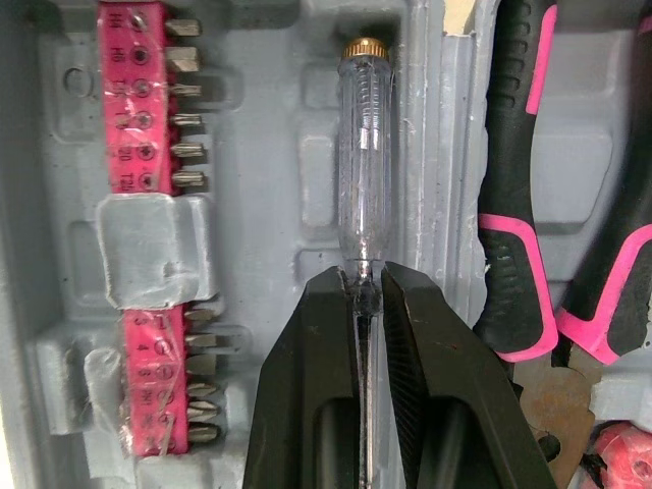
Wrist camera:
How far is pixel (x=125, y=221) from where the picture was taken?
It's roughly 10.6 centimetres from the lens.
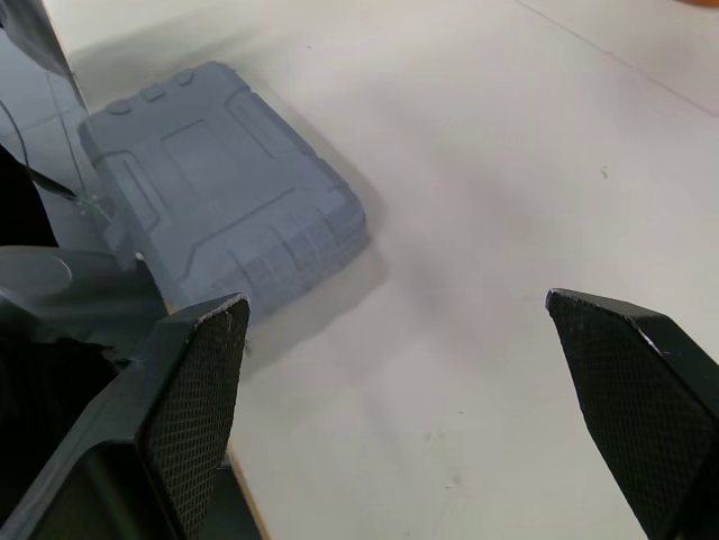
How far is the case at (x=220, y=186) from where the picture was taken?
It's roughly 26.5 centimetres from the lens.
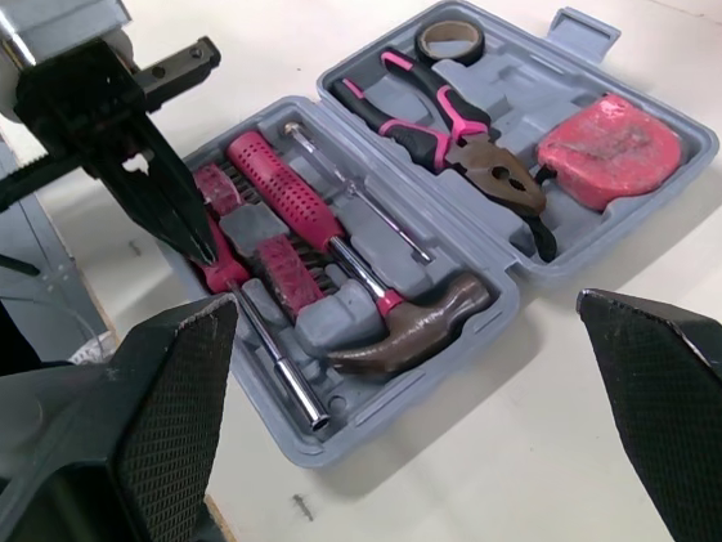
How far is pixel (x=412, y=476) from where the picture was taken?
It's roughly 20.4 centimetres from the lens.
